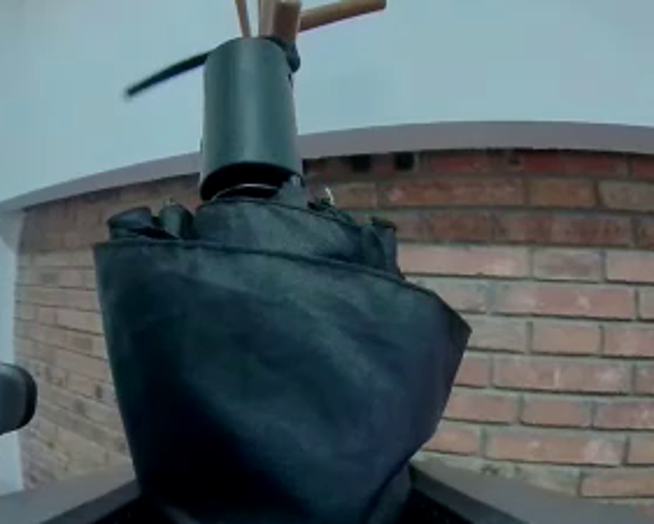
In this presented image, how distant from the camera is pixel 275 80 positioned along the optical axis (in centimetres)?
11.5

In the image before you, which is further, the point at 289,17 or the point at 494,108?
the point at 494,108

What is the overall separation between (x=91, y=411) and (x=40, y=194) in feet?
1.947

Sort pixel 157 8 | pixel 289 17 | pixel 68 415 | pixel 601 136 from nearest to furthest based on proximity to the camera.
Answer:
pixel 289 17
pixel 601 136
pixel 157 8
pixel 68 415

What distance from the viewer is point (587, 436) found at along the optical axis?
1.491ft

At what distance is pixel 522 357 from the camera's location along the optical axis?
0.507 m

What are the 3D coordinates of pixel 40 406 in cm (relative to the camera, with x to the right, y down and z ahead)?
(-88.1, 43.9, 83.7)

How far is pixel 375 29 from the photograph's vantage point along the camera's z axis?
482mm

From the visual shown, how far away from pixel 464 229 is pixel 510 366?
0.231m

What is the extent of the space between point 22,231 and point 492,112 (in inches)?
54.13

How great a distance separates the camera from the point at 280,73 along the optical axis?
0.118 meters

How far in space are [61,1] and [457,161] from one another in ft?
4.152

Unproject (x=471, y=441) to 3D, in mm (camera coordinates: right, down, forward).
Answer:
(237, 286, 511)

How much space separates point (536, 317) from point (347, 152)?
1.318 feet

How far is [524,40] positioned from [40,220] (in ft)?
4.309

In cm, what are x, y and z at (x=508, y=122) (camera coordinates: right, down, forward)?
(23.8, -18.4, 42.5)

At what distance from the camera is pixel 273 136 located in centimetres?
10.9

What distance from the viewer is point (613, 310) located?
0.472 m

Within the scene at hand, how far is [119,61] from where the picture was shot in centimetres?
64.6

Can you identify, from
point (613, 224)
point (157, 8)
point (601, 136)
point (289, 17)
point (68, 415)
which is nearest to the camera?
point (289, 17)

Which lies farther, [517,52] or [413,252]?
[413,252]

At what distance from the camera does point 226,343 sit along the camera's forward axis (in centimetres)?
6.3

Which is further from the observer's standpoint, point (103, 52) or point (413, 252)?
point (103, 52)
